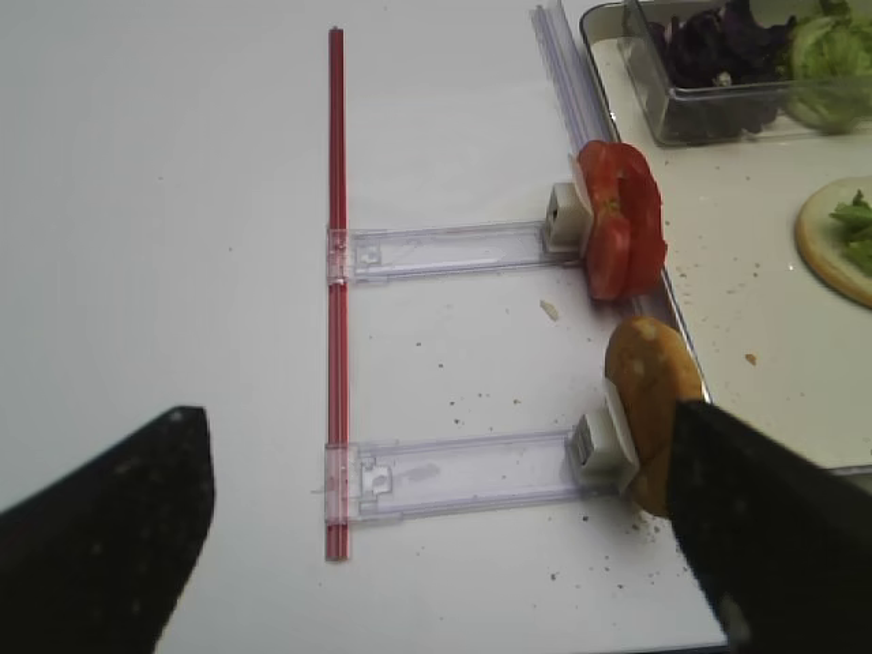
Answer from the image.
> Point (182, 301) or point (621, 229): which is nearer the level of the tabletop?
Point (182, 301).
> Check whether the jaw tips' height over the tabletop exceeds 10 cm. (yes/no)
Yes.
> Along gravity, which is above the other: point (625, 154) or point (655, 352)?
Point (655, 352).
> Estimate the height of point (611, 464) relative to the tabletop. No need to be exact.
3 cm.
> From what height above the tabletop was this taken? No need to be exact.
33 cm.
